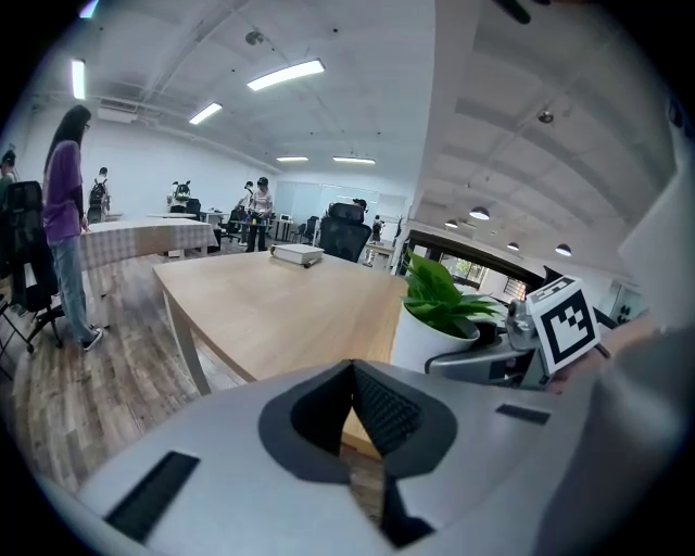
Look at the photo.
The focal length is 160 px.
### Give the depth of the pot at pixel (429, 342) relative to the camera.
I'd say 5.8 inches.

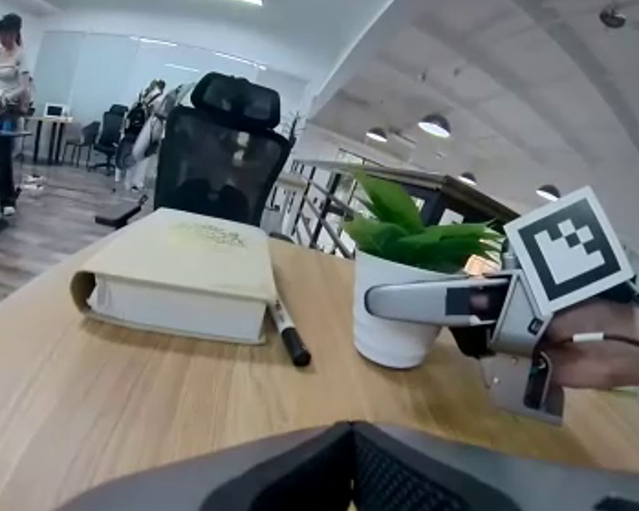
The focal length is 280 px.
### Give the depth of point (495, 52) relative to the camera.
I'd say 123.2 inches.

